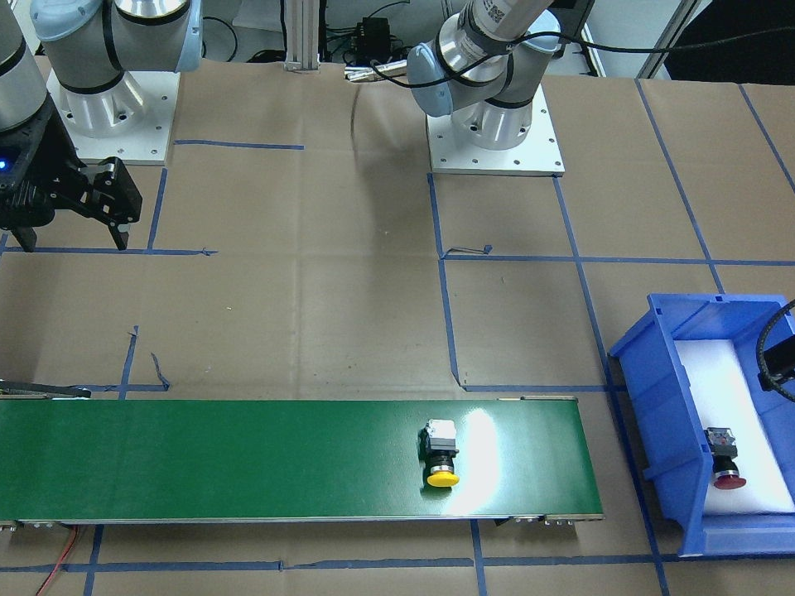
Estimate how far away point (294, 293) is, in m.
0.94
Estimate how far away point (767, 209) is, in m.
1.08
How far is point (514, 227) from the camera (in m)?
1.03
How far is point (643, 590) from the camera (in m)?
0.74
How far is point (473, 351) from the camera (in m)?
0.90
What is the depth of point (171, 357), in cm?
87.1
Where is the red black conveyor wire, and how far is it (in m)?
(74, 527), 0.726 m
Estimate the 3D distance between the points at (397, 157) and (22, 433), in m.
0.76
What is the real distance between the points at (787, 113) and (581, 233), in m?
0.62
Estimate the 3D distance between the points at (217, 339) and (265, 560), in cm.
32.7
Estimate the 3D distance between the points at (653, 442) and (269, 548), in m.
0.55
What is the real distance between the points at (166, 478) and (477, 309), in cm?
53.4
